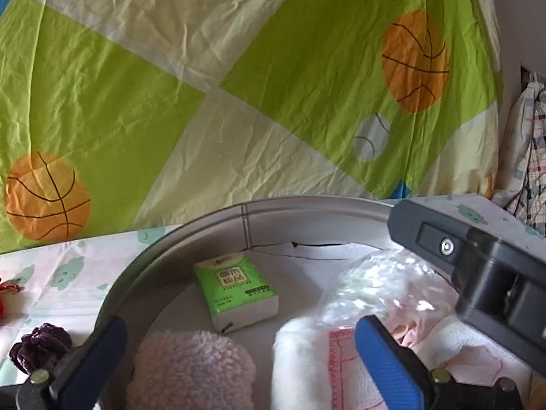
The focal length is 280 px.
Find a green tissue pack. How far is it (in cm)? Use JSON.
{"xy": [239, 298], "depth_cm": 19.6}
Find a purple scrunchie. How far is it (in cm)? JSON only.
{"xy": [46, 344], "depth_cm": 17.3}
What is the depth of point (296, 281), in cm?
24.7
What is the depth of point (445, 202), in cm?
36.1
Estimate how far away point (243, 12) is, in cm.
22.4
